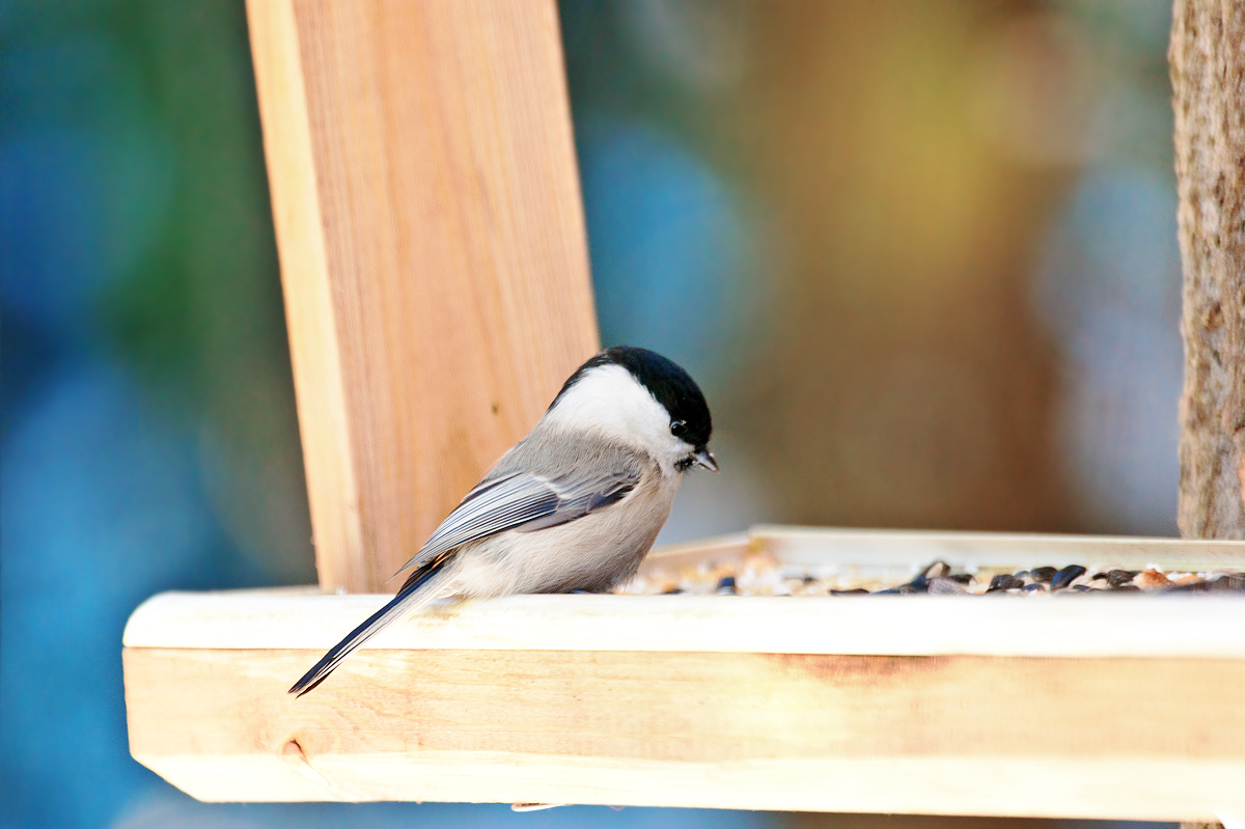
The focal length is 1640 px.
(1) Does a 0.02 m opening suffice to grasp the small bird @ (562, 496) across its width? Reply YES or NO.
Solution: NO.
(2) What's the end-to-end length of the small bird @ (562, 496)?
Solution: 0.111 m.
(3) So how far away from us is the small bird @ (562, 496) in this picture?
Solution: 0.354 m.
